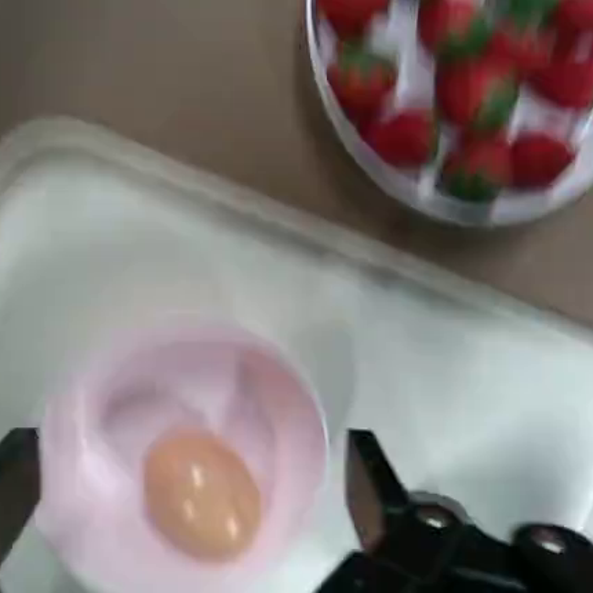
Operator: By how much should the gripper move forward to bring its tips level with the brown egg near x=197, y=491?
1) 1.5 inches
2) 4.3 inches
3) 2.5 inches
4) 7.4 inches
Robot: 3
